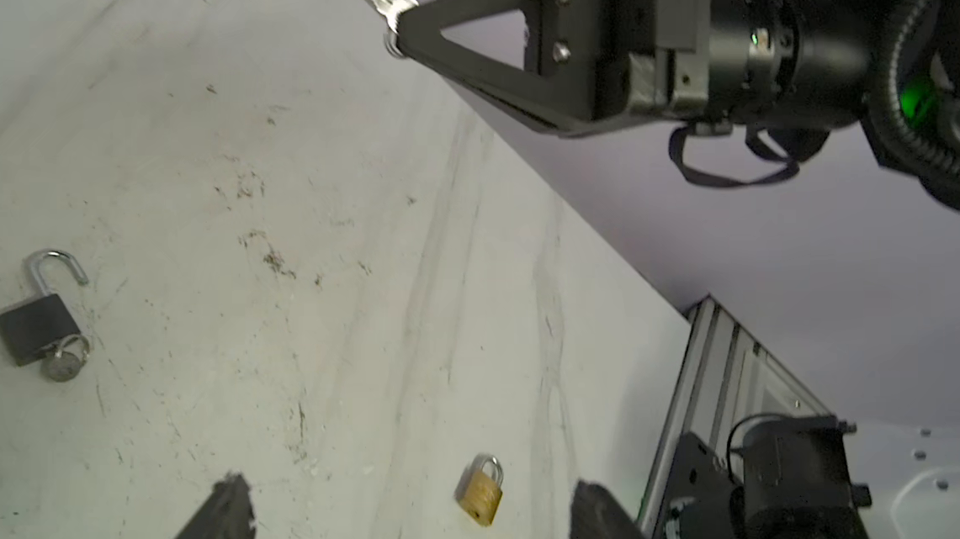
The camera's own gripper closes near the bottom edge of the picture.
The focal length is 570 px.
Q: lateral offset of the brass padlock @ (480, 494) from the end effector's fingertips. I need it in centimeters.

Right: 4.5 centimeters

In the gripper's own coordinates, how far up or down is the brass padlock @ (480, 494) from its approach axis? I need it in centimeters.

Down: 25.4 centimeters

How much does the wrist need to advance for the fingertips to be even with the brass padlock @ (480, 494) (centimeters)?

~19.7 centimeters

